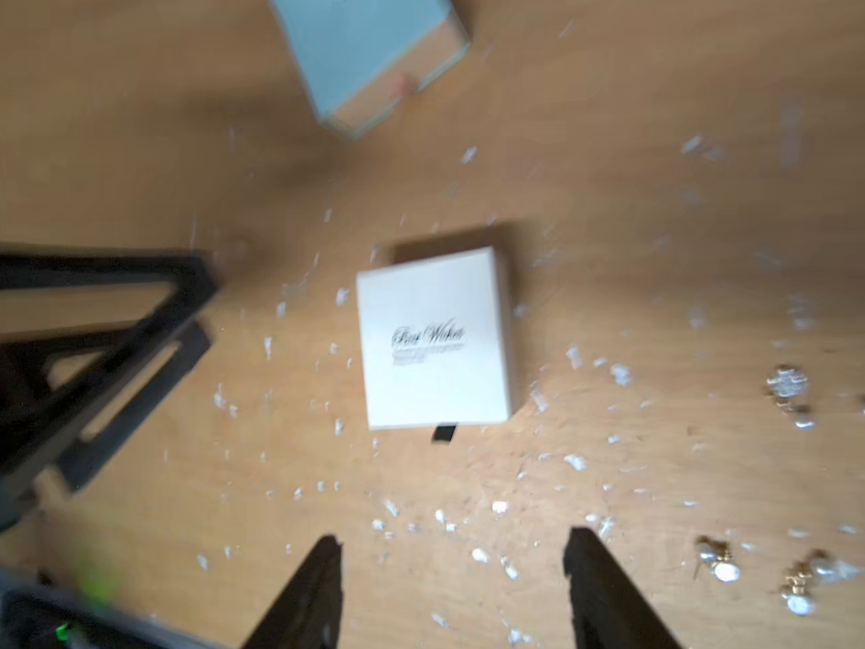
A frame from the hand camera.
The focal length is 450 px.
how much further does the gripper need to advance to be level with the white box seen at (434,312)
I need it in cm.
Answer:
Roughly 14.4 cm ahead of the tips.
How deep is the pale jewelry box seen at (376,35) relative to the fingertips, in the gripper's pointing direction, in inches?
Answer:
It's 9.0 in.
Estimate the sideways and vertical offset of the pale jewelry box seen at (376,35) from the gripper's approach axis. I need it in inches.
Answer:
Shift 1.7 in to the left and 3.9 in up.
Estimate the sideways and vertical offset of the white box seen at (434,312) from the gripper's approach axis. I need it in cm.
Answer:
To line the gripper up with the white box seen at (434,312) in its own frame, it should move 0.8 cm to the left and 2.1 cm down.
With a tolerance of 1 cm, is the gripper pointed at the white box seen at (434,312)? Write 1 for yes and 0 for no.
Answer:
0
